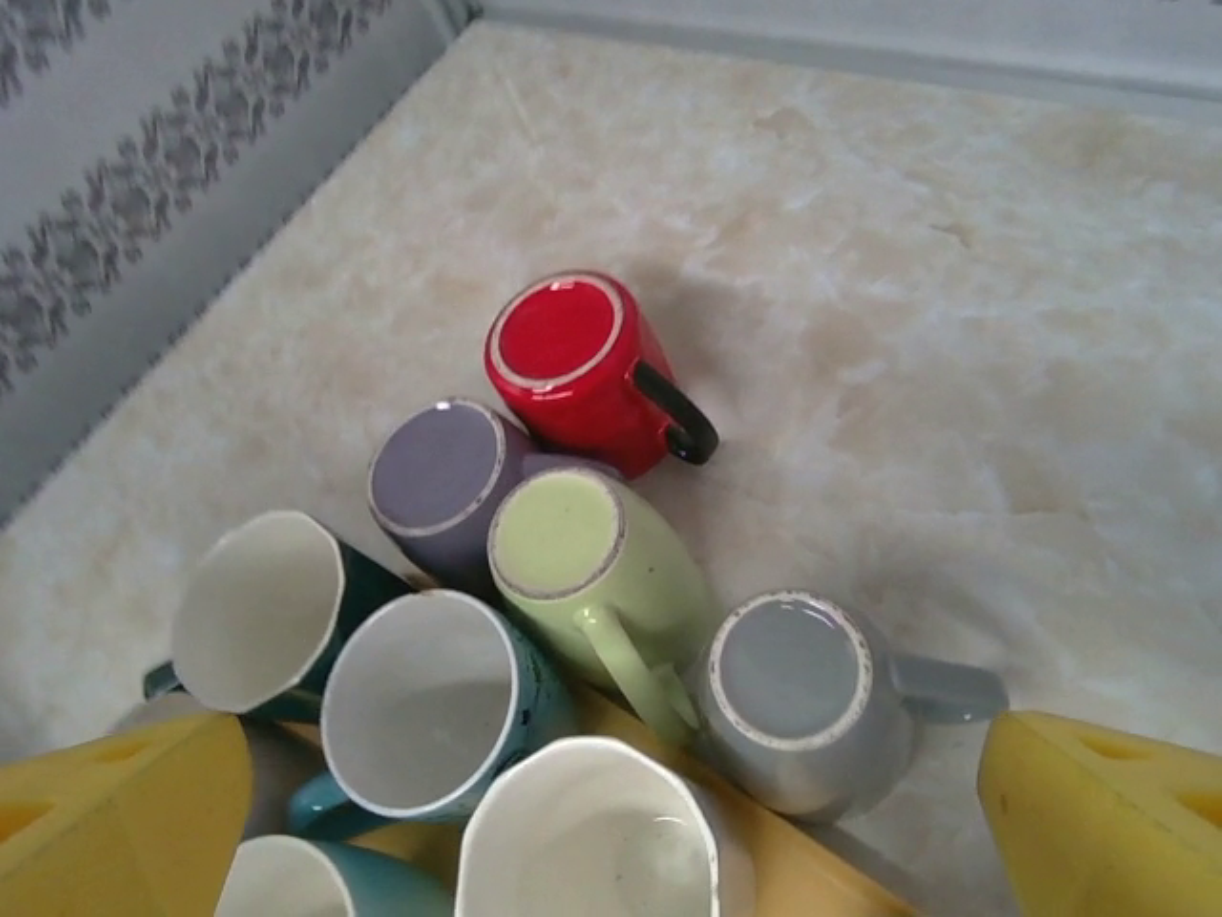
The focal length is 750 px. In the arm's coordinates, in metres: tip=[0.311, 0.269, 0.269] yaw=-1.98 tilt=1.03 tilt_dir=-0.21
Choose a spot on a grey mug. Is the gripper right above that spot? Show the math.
Grey mug: at (787, 669)
Where the gripper would land: (811, 868)
Offset right in the picture: about 0.009 m, ignoring height (the point only appears left of the landing spot because of the viewpoint)
Offset up in the picture: about 0.053 m
Picture right, in the arm's axes = (cos(yaw), sin(yaw)) = (cos(-1.98), sin(-1.98)) = (-0.398, -0.917)
Picture up, in the arm's axes = (-sin(yaw), cos(yaw)) = (0.917, -0.398)
Move = offset right * picture right + offset up * picture up = 0.009 * (-0.398, -0.917) + 0.053 * (0.917, -0.398) = (0.045, -0.029) m
Goal = tip + move = (0.311, 0.269) + (0.045, -0.029) = (0.356, 0.240) m
Distance to move = sqrt(0.045^2 + (-0.029)^2) = 0.054 m
Lined up (within 0.02 m)? 0.054 >= 0.02, so no
